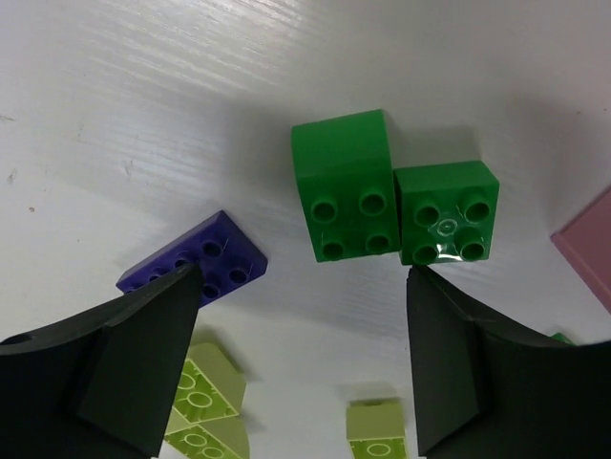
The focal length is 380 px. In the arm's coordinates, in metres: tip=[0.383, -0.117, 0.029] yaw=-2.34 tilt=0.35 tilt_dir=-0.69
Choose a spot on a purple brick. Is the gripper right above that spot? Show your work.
Purple brick: at (222, 260)
Going straight down, the gripper lands at: (292, 253)
Offset right in the picture ~ -0.029 m
Offset up in the picture ~ 0.001 m
Picture right, in the arm's axes = (cos(yaw), sin(yaw)) = (cos(-2.34), sin(-2.34)) = (-0.696, -0.718)
Picture up, in the arm's axes = (-sin(yaw), cos(yaw)) = (0.718, -0.696)
Move = offset right * picture right + offset up * picture up = -0.029 * (-0.696, -0.718) + 0.001 * (0.718, -0.696) = (0.021, 0.020) m
Target = tip + move = (0.383, -0.117) + (0.021, 0.020) = (0.404, -0.097) m
Distance to move = sqrt(0.021**2 + 0.020**2) = 0.029 m
Lined up (within 0.02 m)? 0.029 >= 0.02, so no
